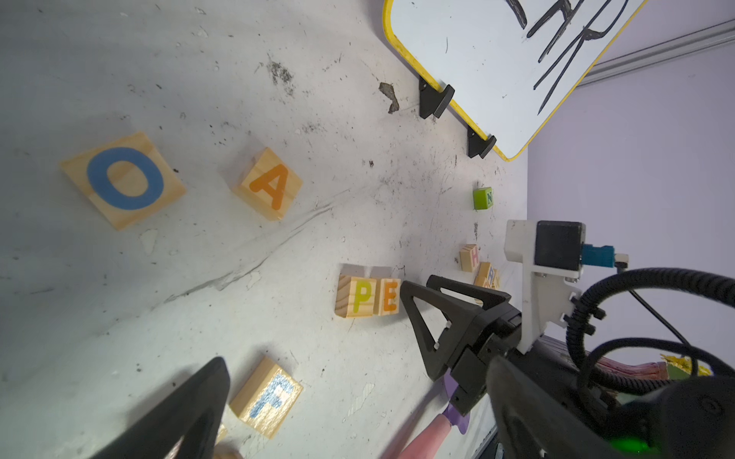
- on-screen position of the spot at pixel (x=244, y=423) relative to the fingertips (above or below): below
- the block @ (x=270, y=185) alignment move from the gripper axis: 2.1 inches to the left, 1.5 inches up
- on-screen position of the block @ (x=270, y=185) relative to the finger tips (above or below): above
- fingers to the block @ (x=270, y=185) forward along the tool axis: 3.3 inches
